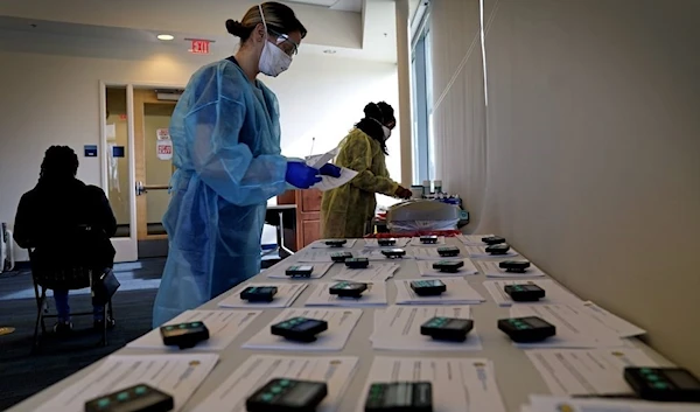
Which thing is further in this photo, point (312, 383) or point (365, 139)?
point (365, 139)

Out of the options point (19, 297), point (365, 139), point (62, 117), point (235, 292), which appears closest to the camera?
point (235, 292)

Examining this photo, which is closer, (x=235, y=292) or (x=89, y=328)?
(x=235, y=292)

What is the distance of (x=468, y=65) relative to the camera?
2.21 meters

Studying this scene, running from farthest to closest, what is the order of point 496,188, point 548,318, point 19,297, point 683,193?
point 19,297 → point 496,188 → point 548,318 → point 683,193

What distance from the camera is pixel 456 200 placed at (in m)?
2.47

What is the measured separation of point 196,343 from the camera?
0.63m

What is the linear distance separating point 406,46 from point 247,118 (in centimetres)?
307

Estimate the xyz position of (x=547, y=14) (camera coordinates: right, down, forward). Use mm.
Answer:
(429, -415, 1064)

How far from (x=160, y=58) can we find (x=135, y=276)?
8.55 ft

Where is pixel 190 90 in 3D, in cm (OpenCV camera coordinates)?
(-44, -32, 134)

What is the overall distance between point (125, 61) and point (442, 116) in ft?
13.8

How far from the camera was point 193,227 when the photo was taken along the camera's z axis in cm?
133

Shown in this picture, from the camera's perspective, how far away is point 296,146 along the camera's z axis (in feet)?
20.2

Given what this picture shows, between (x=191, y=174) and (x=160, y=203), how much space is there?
556cm

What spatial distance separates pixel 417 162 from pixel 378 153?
6.70ft

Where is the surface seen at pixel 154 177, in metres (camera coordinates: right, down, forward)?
(-2.44, -0.35, 6.11)

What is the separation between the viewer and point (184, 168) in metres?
1.35

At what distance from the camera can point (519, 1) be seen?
4.29 feet

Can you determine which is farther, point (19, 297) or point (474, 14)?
point (19, 297)

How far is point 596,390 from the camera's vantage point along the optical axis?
1.49ft

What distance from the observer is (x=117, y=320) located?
318 centimetres

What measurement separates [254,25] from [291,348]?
1.15 m
